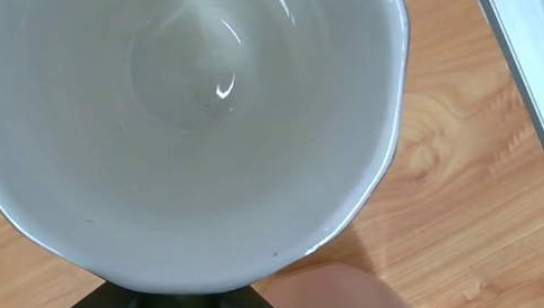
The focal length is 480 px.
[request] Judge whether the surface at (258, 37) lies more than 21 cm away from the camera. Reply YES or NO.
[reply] NO
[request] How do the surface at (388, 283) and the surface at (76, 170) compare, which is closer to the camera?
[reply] the surface at (76, 170)
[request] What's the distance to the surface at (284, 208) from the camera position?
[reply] about 10.0 cm
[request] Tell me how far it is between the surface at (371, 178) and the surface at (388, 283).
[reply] about 16.9 cm
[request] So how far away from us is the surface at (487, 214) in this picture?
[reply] about 25.1 cm
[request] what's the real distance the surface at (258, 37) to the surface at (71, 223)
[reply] about 5.9 cm
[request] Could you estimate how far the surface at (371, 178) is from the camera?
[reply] about 9.8 cm
